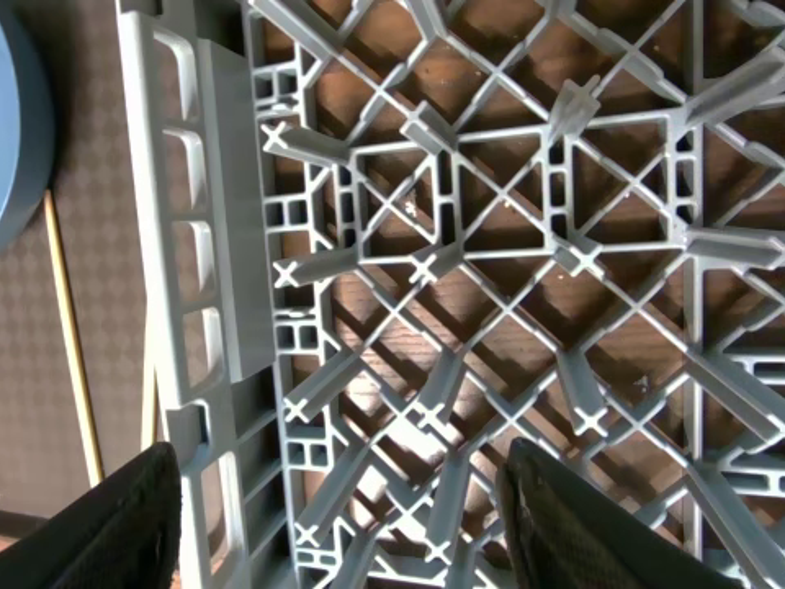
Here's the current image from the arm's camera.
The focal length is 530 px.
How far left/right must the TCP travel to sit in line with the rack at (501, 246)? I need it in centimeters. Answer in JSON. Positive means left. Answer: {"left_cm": -8.0}
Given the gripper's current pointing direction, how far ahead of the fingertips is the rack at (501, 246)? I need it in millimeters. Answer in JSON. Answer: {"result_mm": 169}
